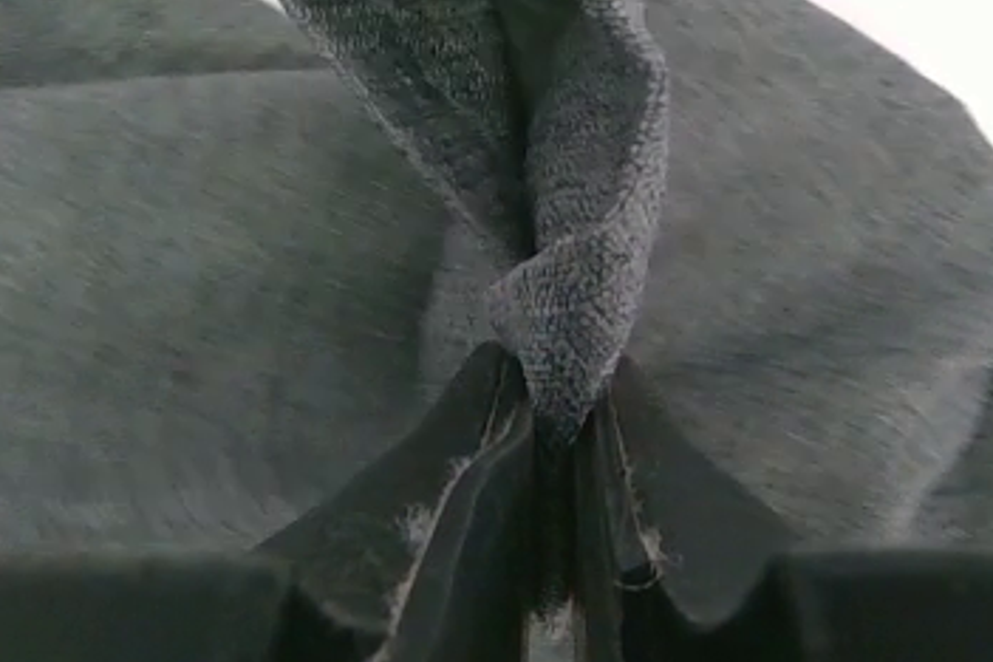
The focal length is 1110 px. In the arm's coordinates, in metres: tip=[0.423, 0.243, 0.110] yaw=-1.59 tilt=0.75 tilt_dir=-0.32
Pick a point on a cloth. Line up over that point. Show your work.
Cloth: pixel (74, 247)
Spot straight below the gripper: (465, 272)
Error right in the picture ≈ -0.069 m
Error up in the picture ≈ 0.015 m
Picture right, in the arm's axes = (cos(yaw), sin(yaw)) = (cos(-1.59), sin(-1.59)) = (-0.019, -1.000)
Picture up, in the arm's axes = (-sin(yaw), cos(yaw)) = (1.000, -0.019)
Move = error right × picture right + error up × picture up = -0.069 × (-0.019, -1.000) + 0.015 × (1.000, -0.019) = (0.016, 0.069) m
Goal = tip + move = (0.423, 0.243) + (0.016, 0.069) = (0.439, 0.312) m
Length of the move = √(0.016² + 0.069²) = 0.071 m
Already lined up (within 0.02 m)? 0.071 ≥ 0.02, so no
